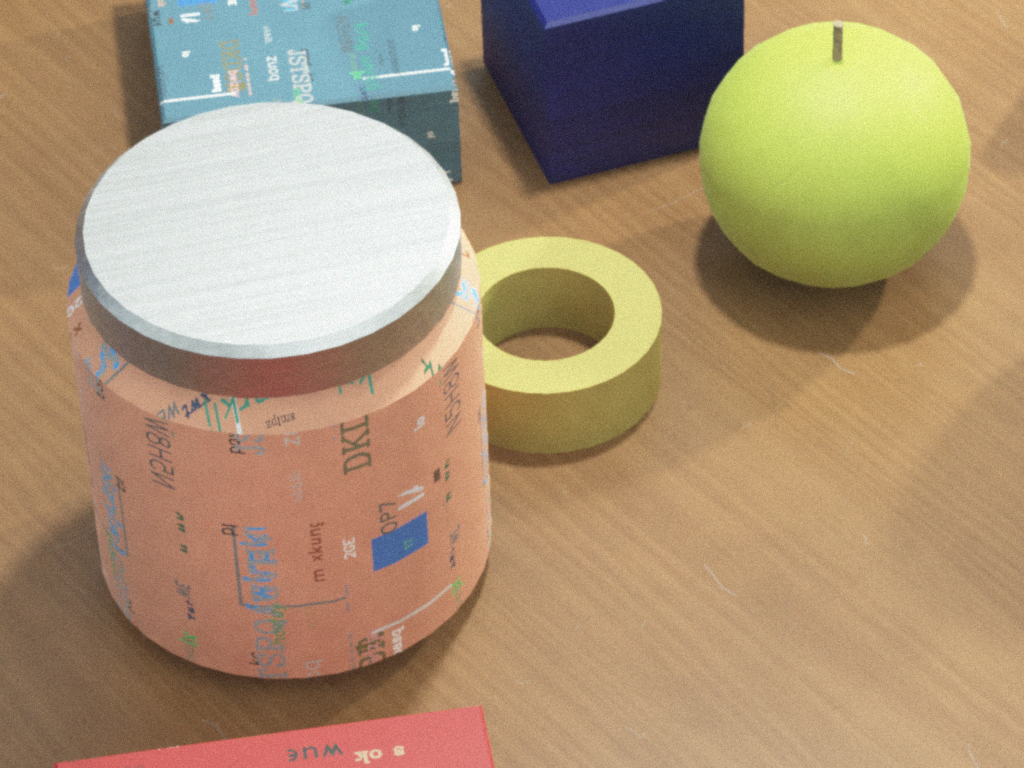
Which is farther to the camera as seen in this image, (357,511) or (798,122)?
(798,122)

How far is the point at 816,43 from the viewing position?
3.249 ft

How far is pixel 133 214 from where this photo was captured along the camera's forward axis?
89.0 cm

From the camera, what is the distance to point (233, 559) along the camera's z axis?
0.897 meters

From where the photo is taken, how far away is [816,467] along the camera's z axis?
0.971 m

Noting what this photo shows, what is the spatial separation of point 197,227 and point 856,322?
19.0 centimetres

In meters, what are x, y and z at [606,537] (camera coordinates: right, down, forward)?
(0.021, 0.034, 0.957)

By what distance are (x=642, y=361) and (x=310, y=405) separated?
0.125 m

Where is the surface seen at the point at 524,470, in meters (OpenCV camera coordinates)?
(0.003, 0.020, 0.973)

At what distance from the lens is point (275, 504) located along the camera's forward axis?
2.900 ft

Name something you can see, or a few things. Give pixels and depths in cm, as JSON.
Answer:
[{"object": "jar", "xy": [281, 389], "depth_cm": 86.6}]

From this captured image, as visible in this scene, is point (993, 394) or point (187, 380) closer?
point (187, 380)

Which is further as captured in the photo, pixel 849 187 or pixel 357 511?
pixel 849 187

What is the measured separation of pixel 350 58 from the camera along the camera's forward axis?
1035 mm

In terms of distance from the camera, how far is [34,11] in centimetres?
110.1

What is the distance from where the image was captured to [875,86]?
980 millimetres

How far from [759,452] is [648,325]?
0.039m

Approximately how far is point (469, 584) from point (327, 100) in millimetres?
147
